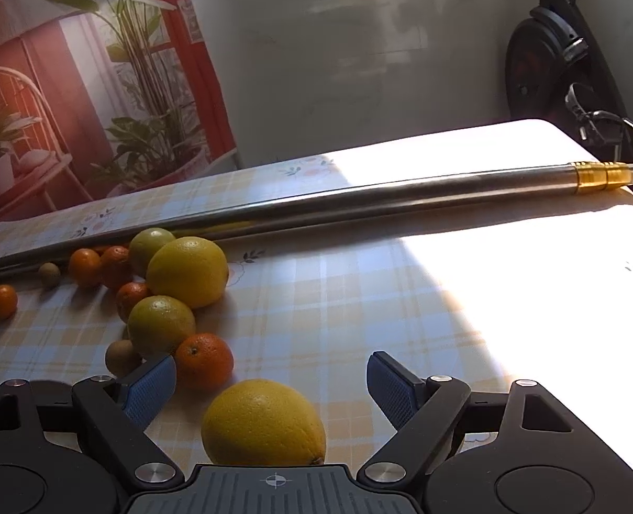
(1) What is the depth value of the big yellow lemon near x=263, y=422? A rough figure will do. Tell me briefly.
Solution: Maybe 159 millimeters.
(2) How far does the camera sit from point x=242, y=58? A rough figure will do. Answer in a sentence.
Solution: I'd estimate 1209 millimeters.
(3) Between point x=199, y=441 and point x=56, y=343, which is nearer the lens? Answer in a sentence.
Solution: Point x=199, y=441 is closest.
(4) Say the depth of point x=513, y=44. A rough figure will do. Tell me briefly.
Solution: 1024 millimeters.
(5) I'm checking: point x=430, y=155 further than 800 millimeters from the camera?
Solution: no
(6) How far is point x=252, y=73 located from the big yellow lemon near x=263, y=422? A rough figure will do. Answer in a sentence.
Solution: I'd say 1310 millimeters.
